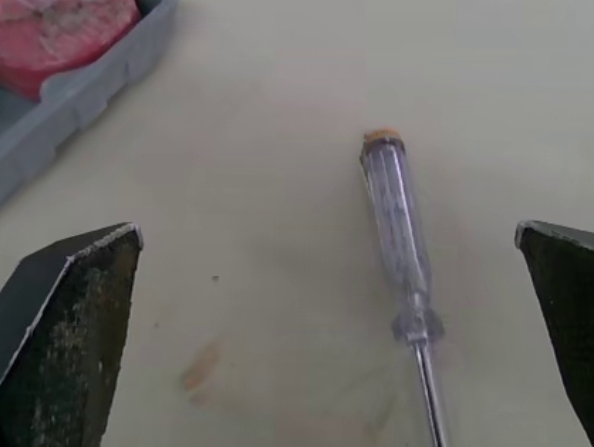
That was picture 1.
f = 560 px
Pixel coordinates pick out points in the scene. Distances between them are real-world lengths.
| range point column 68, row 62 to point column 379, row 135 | 0.10 m. |
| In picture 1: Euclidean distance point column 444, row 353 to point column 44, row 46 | 0.16 m. |
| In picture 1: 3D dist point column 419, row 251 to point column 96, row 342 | 0.11 m. |
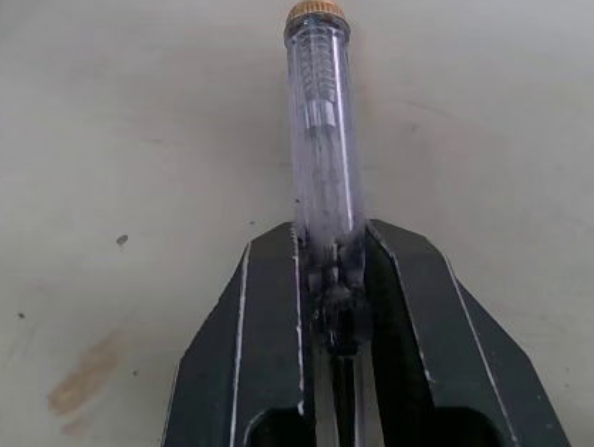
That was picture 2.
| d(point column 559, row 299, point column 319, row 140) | 0.05 m. |
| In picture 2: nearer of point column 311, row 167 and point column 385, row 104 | Point column 311, row 167. |
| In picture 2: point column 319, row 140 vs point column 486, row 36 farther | Point column 486, row 36. |
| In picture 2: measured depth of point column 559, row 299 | 0.10 m. |
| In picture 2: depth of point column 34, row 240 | 0.11 m. |
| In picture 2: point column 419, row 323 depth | 0.07 m. |
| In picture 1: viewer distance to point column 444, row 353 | 0.15 m. |
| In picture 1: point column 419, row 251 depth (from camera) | 0.16 m. |
